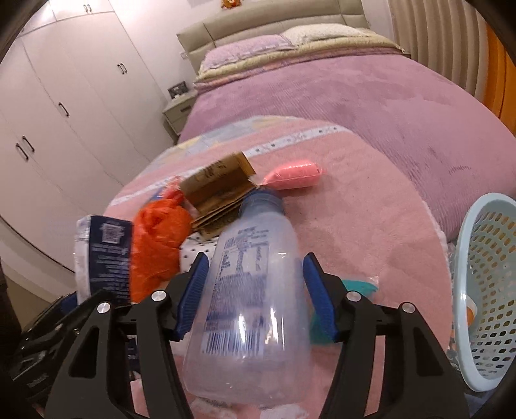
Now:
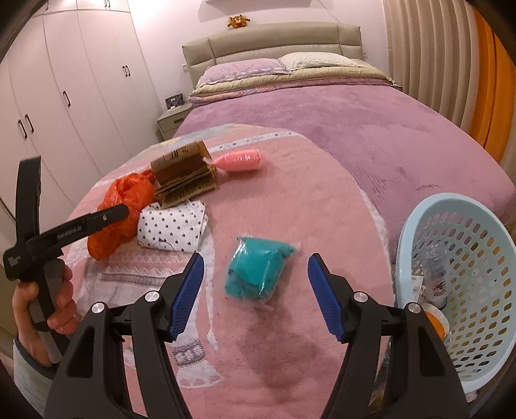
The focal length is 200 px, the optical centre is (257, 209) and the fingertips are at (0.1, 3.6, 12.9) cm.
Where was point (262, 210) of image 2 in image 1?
[331, 237]
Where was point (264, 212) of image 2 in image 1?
[333, 240]
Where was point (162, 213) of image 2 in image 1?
[210, 251]
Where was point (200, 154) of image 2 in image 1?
[241, 170]
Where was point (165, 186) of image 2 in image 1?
[205, 214]
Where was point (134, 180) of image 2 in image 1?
[163, 210]
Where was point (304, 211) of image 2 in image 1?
[377, 236]
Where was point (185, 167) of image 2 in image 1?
[223, 185]
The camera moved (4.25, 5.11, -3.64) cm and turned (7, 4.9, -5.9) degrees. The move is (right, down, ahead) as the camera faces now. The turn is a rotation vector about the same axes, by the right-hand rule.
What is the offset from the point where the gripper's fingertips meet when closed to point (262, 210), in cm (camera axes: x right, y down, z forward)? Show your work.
Match in image 1: (331, 237)
Lens distortion: small
Without the rotation = (331, 237) rotated by (-7, -4.9, 5.9) degrees = (309, 268)
Disparity in y = 268 - 210 = 58 px
Pixels from centre = 268 - 209 = 59 px
Depth = (focal length * move down - pixels from centre * move ahead) / disparity = (200 * 5.11 - 59 * (-3.64)) / 58 = (1022 - (-214.76)) / 58 = 1236.76 / 58 = 21.3 cm
Right of the camera = (x - centre x) * depth / focal length = (262 - 257) * 21.3 / 200 = 0.5 cm
Down from the camera = (y - centre y) * depth / focal length = (210 - 209) * 21.3 / 200 = 0.1 cm
From the fingertips = (right, down, depth) - fingertips = (0.5, 0.1, 21.3) - (0.1, 3.6, 12.9) = (0.4, -3.5, 8.4) cm
Between the fingers? no
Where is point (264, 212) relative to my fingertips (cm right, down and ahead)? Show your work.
Match in image 1: (333, 240)
Lens distortion: small
Without the rotation = (333, 240) rotated by (-7, -4.9, 5.9) degrees = (311, 271)
Disparity in y = 271 - 212 = 59 px
Pixels from centre = 271 - 209 = 62 px
Depth = (focal length * move down - pixels from centre * move ahead) / disparity = (200 * 5.11 - 62 * (-3.64)) / 59 = (1022 - (-225.68)) / 59 = 1247.68 / 59 = 21.1 cm
Right of the camera = (x - centre x) * depth / focal length = (264 - 257) * 21.1 / 200 = 0.7 cm
Down from the camera = (y - centre y) * depth / focal length = (212 - 209) * 21.1 / 200 = 0.3 cm
From the fingertips = (right, down, depth) - fingertips = (0.7, 0.3, 21.1) - (0.1, 3.6, 12.9) = (0.6, -3.3, 8.2) cm
Between the fingers? no
